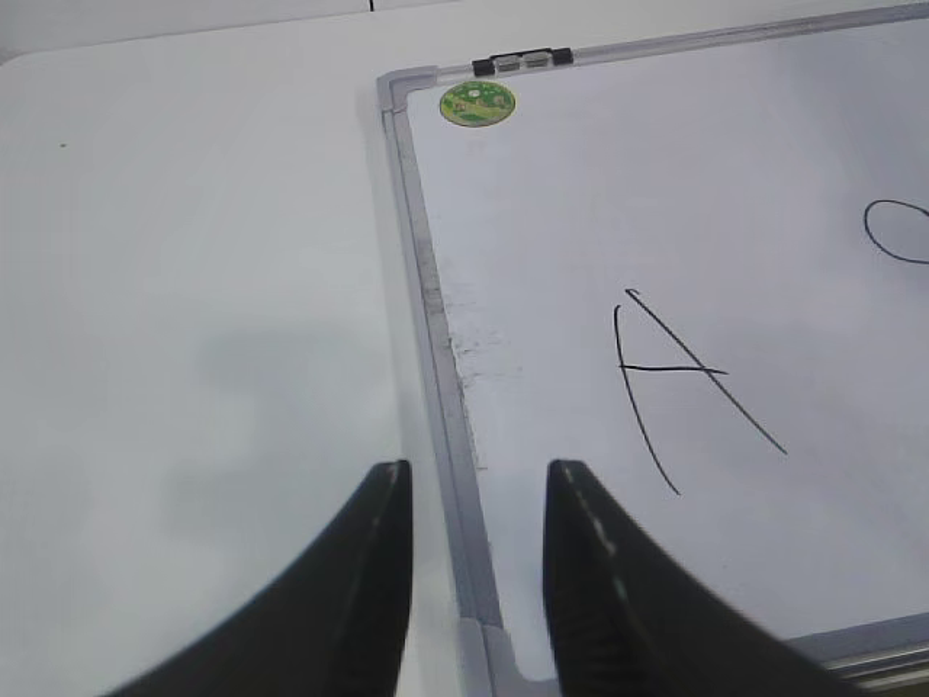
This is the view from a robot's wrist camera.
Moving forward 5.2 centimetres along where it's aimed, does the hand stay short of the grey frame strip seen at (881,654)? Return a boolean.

true

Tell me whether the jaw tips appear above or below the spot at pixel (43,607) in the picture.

above

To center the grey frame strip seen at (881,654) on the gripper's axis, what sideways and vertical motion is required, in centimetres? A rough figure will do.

16 centimetres to the right, then 14 centimetres down

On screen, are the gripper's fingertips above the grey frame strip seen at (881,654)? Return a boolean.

true

